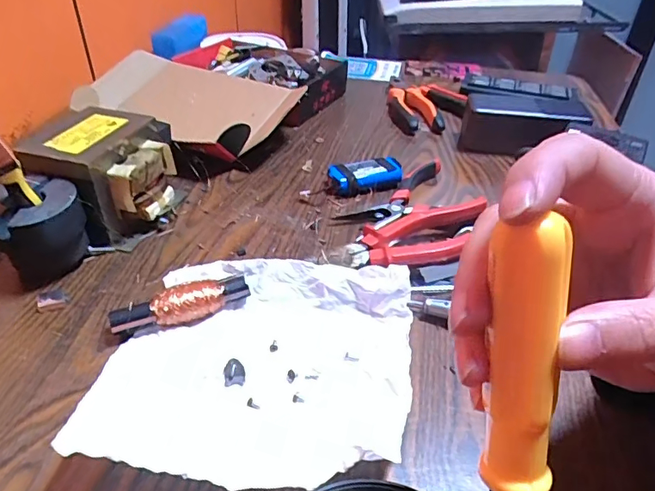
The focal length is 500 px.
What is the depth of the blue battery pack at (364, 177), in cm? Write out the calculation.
Opposite edges: (328, 183), (402, 171)
Actual size ≈ 7.5 cm
Size in the image = √((402 − 328)² + (183 − 171)²) = 75 px
Distance from the camera = focal length × actual size ÷ size in the image = 500 × 7.5 ÷ 75 = 50.0 cm
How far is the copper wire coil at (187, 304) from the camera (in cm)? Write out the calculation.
Opposite edges: (109, 323), (248, 286)
Actual size ≈ 9.9 cm
Size in the image = √((248 − 109)² + (323 − 286)²) = 144 px
Distance from the camera = focal length × actual size ÷ size in the image = 500 × 9.9 ÷ 144 = 34.4 cm
